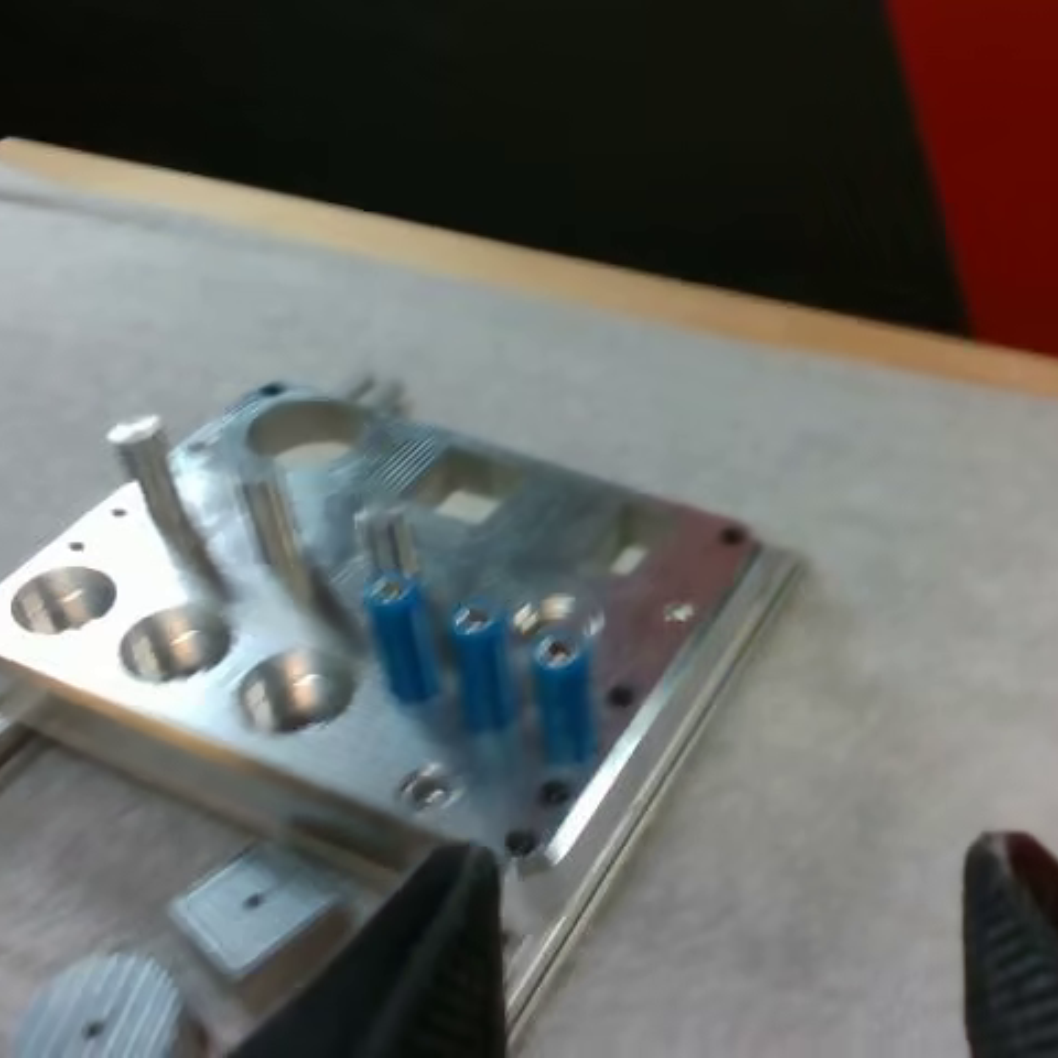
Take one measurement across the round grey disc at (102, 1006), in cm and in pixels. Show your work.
True size ≈ 4.6 cm
Edges: (29, 1006), (181, 1006)
Apparent size = 181 - 29 = 152 px
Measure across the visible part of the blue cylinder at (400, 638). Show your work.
True size ≈ 1.9 cm
Edges: (372, 645), (431, 632)
Apparent size = √((431 - 372)² + (645 - 632)²) = 60 px
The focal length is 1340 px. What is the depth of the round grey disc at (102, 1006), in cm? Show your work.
Distance = focal length · true size / apparent size = 1340 · 4.6 / 152 = 40.6 cm
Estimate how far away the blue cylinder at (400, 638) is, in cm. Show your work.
Distance = focal length · true size / apparent size = 1340 · 1.9 / 60 = 42.4 cm
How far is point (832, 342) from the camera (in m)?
0.74
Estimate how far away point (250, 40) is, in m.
1.18
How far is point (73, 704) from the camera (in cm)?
47.4
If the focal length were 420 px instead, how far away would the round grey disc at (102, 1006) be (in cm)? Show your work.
Distance = focal length · true size / apparent size = 420 · 4.6 / 152 = 12.7 cm
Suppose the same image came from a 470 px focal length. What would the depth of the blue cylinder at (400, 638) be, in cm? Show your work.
Distance = focal length · true size / apparent size = 470 · 1.9 / 60 = 14.9 cm
